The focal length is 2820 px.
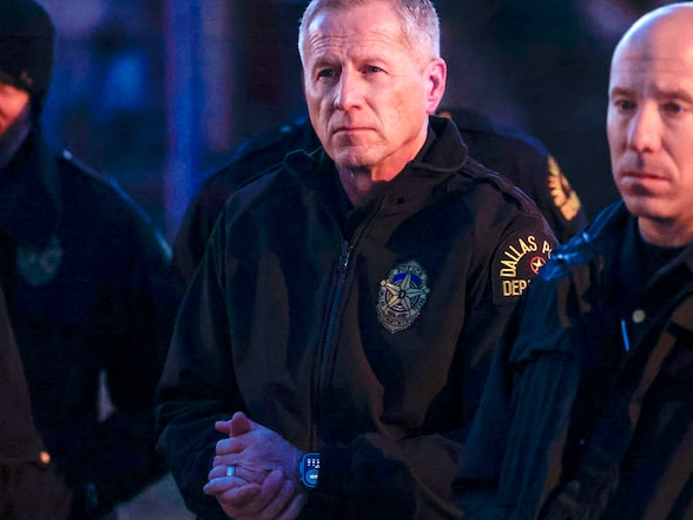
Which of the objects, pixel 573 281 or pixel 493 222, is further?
pixel 493 222

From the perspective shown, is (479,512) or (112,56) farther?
(112,56)

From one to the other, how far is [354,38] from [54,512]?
170 centimetres

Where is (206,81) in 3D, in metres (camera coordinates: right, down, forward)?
(-0.60, -0.76, 12.07)

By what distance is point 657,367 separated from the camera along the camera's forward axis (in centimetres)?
356

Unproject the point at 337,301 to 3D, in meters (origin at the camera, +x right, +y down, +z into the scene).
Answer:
(-0.02, 0.07, 4.85)

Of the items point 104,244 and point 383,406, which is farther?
point 104,244

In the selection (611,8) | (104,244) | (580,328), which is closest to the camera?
(580,328)

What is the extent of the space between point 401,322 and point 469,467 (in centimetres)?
83

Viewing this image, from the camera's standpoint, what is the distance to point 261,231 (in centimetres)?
512

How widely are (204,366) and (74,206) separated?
169cm

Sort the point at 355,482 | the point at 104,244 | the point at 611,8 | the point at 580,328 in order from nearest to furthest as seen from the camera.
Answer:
the point at 580,328 < the point at 355,482 < the point at 104,244 < the point at 611,8

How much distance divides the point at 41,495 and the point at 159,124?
6.15 m

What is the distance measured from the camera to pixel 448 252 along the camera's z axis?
4819mm

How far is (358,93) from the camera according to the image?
4.91 meters

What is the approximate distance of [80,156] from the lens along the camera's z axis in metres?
12.1

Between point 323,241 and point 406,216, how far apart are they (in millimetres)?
158

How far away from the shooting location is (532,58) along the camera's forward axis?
11.3 m

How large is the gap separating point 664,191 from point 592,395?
0.28m

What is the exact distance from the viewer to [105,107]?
12.1 metres

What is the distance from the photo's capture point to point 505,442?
155 inches

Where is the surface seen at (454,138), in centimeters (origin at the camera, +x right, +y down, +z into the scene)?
(20, -22, 511)

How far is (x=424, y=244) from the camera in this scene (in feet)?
16.0
